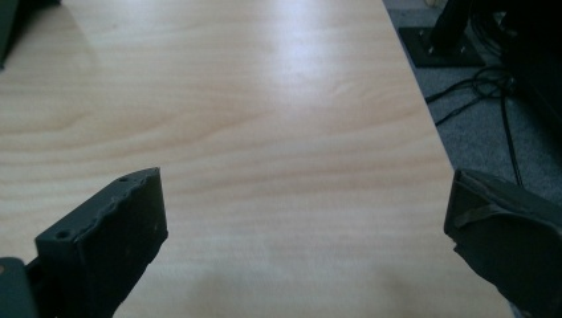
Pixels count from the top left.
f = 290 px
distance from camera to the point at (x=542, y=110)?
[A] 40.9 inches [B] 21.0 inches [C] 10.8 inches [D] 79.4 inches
[A] 40.9 inches
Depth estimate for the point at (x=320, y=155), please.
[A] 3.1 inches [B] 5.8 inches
[B] 5.8 inches
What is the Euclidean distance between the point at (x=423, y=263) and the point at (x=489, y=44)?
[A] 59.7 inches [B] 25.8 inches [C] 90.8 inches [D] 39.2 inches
[A] 59.7 inches
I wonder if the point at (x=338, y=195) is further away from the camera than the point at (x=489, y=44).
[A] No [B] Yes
[A] No
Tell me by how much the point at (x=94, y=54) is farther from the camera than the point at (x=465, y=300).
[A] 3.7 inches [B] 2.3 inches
[A] 3.7 inches
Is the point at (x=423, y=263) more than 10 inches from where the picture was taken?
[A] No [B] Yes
[A] No
